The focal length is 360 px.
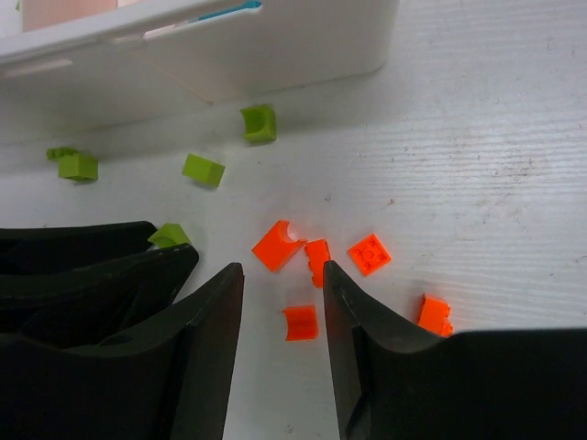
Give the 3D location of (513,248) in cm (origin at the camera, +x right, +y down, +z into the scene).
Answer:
(10.1, 1.2, 16.6)

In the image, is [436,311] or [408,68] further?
[408,68]

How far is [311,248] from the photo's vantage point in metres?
0.186

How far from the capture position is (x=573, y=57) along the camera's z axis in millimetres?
163

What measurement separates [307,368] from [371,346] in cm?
13.9

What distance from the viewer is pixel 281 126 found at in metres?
0.201

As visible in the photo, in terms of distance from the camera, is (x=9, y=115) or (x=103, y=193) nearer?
(x=9, y=115)

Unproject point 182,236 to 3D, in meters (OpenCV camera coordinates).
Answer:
(-0.065, 0.008, 0.207)

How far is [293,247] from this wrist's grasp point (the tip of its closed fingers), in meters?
0.034

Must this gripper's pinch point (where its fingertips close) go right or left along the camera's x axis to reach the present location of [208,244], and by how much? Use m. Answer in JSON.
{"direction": "left", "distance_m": 0.045}

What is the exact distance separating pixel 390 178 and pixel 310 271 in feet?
0.208

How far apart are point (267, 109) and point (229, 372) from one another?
0.431ft

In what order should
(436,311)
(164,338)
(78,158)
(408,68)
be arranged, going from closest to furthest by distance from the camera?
1. (164,338)
2. (436,311)
3. (408,68)
4. (78,158)

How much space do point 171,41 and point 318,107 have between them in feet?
0.276

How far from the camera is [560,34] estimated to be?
0.542ft

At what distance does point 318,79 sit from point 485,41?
82 mm

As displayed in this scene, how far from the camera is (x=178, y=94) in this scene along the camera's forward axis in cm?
19.1

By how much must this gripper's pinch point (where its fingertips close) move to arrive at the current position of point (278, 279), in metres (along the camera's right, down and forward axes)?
(-0.004, 0.011, 0.048)

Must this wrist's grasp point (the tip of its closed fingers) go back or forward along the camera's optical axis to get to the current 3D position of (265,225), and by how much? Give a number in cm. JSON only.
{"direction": "forward", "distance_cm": 5.2}

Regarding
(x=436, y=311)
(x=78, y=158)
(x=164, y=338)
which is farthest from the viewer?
(x=78, y=158)

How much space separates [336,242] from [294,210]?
2.8 centimetres

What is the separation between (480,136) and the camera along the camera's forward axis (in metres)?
0.173

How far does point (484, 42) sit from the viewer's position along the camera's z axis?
6.85 inches

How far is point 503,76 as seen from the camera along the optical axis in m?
0.171

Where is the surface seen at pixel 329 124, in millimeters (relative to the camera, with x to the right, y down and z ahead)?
(18, -53, 193)

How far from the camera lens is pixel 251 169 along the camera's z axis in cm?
20.5

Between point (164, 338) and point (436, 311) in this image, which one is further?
point (436, 311)
